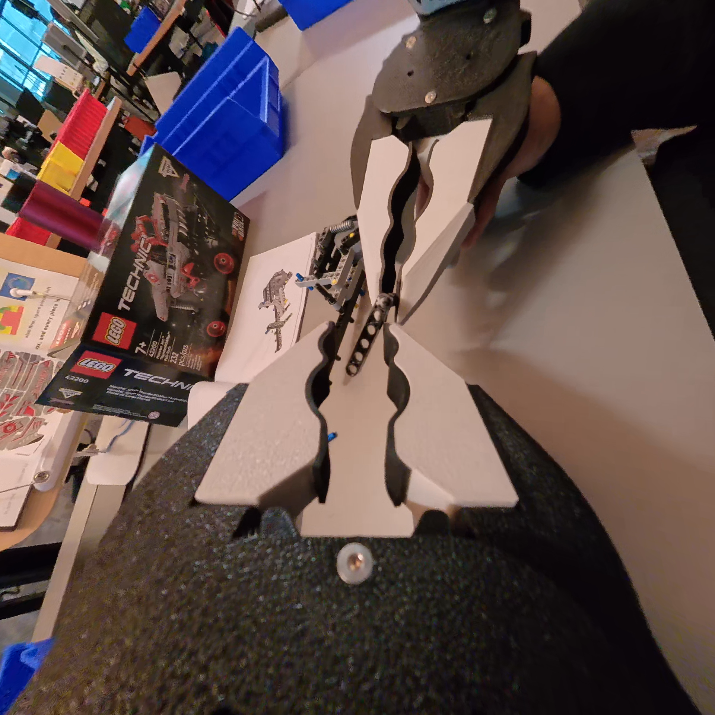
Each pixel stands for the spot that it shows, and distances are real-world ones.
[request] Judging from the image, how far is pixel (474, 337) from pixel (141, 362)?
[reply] About 13.0 inches
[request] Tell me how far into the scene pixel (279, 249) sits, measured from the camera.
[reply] About 15.6 inches
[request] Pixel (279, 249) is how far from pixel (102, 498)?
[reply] About 17.7 inches
